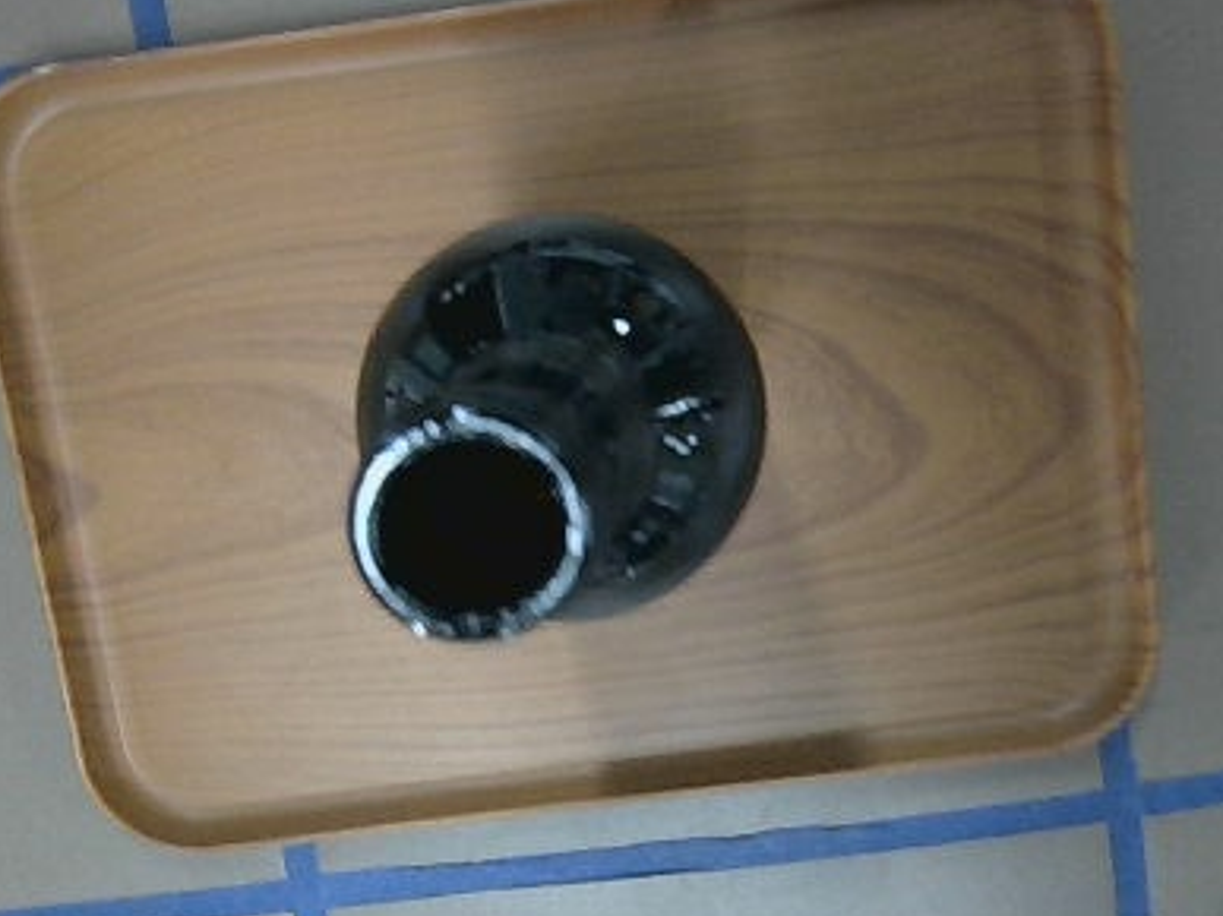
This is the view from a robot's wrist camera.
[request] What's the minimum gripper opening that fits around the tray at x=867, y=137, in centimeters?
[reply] I'd say 22.2 cm.
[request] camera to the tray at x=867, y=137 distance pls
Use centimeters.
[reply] 39.5 cm.
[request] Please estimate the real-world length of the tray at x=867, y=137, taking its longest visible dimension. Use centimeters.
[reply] About 31.4 cm, I think.
